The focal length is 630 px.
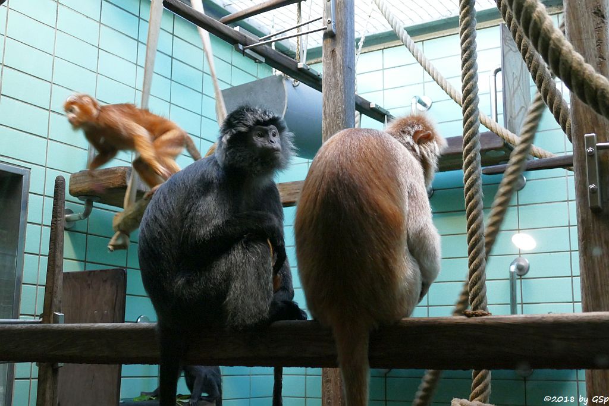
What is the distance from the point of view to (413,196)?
1.89 metres

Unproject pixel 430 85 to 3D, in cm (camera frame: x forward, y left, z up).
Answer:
(575, -116, 108)

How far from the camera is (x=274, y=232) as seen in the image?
2.04 metres

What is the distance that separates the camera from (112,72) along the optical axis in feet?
16.0

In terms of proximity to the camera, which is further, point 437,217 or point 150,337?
point 437,217

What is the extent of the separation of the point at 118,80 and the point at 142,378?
233 centimetres

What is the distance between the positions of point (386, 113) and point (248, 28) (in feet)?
6.09

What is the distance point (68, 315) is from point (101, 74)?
193 cm

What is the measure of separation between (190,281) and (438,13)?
4.44 meters

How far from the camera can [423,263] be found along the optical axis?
1.91 m

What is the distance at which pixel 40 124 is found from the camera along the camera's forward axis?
14.2 ft

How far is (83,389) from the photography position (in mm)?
3623

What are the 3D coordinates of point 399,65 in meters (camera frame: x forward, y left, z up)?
(5.96, -0.90, 1.31)

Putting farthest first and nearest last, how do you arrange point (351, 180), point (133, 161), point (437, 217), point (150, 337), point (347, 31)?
point (437, 217) → point (133, 161) → point (347, 31) → point (150, 337) → point (351, 180)

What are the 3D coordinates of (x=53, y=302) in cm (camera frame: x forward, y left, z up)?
(260, 105, -41)

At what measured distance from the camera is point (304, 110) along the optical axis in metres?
4.16

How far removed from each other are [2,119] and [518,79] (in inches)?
141

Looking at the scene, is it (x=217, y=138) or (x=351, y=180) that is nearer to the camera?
(x=351, y=180)

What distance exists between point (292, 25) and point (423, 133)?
3.93 meters

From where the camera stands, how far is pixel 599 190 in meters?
1.55

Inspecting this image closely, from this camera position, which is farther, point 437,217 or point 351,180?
point 437,217

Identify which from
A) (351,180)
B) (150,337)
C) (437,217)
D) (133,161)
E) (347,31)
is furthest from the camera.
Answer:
(437,217)

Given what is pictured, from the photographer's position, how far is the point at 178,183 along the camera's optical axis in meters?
2.17
